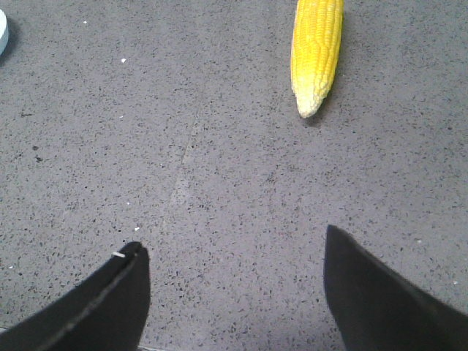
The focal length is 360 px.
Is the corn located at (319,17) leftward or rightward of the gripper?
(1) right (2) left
1
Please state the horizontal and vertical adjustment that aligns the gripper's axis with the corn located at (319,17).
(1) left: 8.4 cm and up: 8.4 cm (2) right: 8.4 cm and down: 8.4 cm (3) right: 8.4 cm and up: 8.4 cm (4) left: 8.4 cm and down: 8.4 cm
3
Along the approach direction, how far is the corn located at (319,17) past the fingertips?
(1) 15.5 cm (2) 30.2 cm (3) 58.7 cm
2
